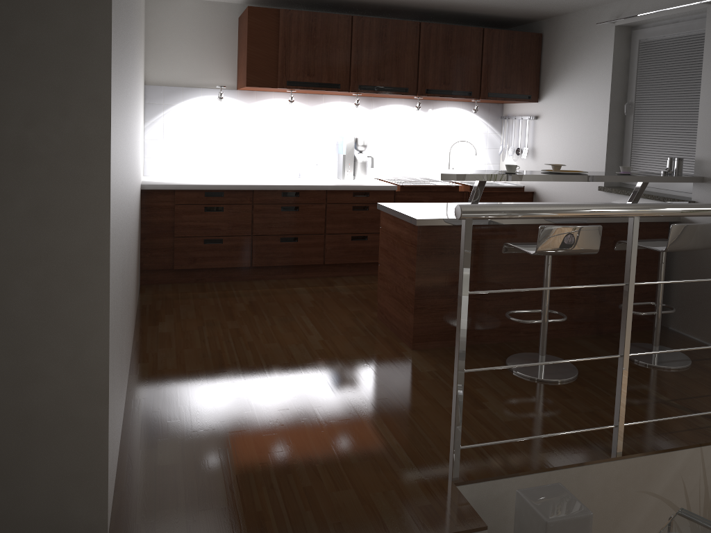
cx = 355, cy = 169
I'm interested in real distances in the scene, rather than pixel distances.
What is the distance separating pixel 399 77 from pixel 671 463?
11.4ft

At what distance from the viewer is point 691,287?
4023 millimetres

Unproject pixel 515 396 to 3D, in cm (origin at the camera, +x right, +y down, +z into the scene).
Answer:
(80, 113, 303)

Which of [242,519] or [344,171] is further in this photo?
[344,171]

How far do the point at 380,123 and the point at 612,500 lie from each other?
391 centimetres

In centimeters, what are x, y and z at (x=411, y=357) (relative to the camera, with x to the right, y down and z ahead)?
(32, 108, 350)

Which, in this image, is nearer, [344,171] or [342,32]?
[342,32]

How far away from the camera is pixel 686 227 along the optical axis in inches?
132

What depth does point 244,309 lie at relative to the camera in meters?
4.26

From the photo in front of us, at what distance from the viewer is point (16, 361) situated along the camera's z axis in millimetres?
1786

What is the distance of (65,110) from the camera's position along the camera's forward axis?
1.77 meters

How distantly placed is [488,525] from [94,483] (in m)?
1.45

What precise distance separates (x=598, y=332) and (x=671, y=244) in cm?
94

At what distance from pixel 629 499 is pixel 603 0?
3.53 metres

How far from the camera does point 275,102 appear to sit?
18.2 ft

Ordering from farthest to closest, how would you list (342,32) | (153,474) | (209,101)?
(209,101), (342,32), (153,474)

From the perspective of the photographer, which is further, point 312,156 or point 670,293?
point 312,156

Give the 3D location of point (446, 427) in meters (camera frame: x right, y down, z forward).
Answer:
(0.40, 1.15, 2.69)

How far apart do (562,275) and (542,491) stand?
1869 mm

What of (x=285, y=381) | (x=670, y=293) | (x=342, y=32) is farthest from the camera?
(x=342, y=32)

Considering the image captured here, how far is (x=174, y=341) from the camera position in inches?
142

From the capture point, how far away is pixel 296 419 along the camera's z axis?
8.91ft

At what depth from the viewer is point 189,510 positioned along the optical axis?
206 centimetres
